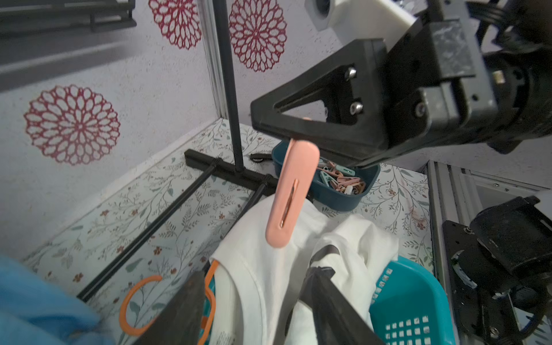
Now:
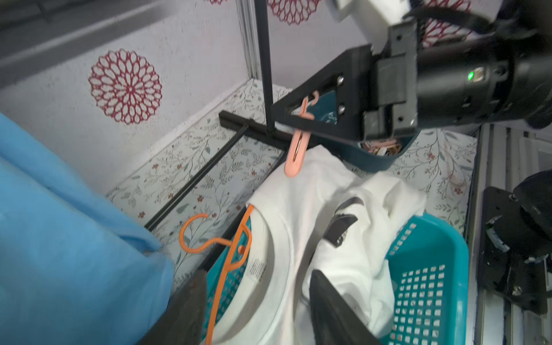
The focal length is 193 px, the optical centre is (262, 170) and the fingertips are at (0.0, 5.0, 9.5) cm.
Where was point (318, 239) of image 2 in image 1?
[294, 299]
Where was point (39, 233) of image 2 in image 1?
out of view
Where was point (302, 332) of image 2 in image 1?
out of view
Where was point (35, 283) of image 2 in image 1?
out of view
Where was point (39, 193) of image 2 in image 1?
out of view
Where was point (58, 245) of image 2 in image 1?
out of view
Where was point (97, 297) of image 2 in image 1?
out of view
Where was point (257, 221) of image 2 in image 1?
[222, 280]
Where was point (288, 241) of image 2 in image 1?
[259, 305]
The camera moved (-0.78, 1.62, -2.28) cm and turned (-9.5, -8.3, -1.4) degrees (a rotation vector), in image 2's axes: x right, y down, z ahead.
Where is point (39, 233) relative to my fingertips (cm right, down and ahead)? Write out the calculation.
Same point in image 1: out of view, so can't triangulate
Depth ≈ 20.1 cm
Right of the camera ≈ -23.4 cm
Down from the camera ≈ 6.2 cm
Offset = (right, down, depth) - fingertips = (-23.4, 6.2, 20.1) - (0.0, 5.0, 9.5) = (-23.4, 1.2, 10.6) cm
Would the fingertips close on that exact spot? no
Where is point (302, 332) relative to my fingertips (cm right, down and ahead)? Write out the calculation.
Same point in image 1: out of view, so can't triangulate
Depth ≈ 19.4 cm
Right of the camera ≈ 4.0 cm
Down from the camera ≈ 15.2 cm
Offset = (right, down, depth) - fingertips = (4.0, 15.2, 19.4) - (0.0, 5.0, 9.5) = (4.0, 10.2, 9.9) cm
Would the fingertips close on that exact spot? no
